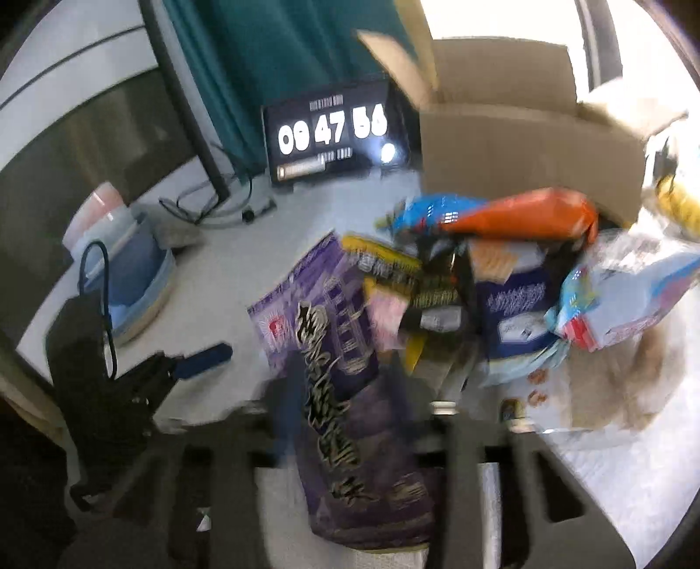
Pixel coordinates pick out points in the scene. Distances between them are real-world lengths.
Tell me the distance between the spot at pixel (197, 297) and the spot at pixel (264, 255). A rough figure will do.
Approximately 11 cm.
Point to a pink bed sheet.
Pink bed sheet not found.
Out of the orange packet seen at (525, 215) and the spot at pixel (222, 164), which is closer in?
The orange packet seen at (525, 215).
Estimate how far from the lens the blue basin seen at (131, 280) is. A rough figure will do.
Approximately 29 cm.
